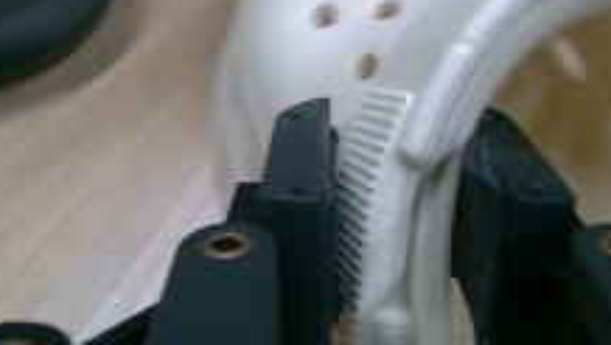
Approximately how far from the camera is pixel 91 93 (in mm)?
200

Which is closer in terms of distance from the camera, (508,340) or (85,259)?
(508,340)

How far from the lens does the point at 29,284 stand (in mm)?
169

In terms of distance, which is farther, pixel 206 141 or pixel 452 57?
pixel 206 141

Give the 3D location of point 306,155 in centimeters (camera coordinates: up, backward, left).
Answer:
(0.2, -8.8, 0.0)

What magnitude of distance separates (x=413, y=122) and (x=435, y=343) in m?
0.034

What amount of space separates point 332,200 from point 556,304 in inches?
1.28

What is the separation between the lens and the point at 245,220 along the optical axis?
0.085 meters

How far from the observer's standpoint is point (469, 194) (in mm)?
87

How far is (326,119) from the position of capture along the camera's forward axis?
0.101 meters

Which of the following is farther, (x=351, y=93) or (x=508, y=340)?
(x=351, y=93)

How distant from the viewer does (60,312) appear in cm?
16.6

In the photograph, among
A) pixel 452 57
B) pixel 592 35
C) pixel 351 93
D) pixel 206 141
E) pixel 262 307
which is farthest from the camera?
pixel 206 141

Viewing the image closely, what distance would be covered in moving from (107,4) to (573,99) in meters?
0.150

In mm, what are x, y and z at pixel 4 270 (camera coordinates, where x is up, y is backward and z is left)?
(-27, -171, 82)

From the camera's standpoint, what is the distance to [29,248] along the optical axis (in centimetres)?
17.4

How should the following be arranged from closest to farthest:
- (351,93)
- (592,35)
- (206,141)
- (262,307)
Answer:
(262,307) < (351,93) < (592,35) < (206,141)

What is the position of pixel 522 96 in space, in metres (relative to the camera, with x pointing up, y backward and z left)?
(0.022, -0.177, -0.065)

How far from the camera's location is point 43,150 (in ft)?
0.619

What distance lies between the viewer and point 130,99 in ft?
0.653

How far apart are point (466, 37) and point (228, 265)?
4.6 cm

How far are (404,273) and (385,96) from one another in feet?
0.087
